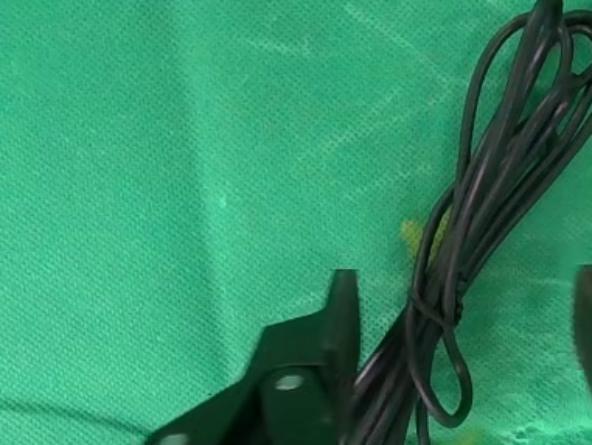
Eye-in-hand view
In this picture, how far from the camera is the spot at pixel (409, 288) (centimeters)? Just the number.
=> 14.0
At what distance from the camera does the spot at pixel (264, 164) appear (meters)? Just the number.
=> 0.147
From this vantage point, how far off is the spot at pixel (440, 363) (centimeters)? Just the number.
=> 14.3
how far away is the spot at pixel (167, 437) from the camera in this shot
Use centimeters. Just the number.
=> 10.6
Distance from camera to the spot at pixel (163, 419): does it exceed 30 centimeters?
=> no
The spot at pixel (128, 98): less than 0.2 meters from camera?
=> yes
